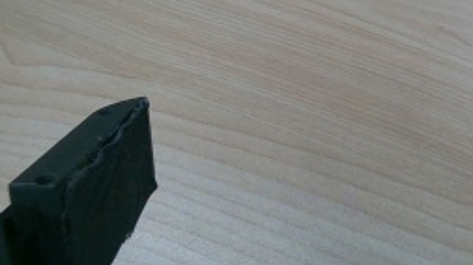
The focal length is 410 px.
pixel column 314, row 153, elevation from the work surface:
0.0 centimeters.
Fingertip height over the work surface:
5.8 centimeters.
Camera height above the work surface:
15.1 centimeters.
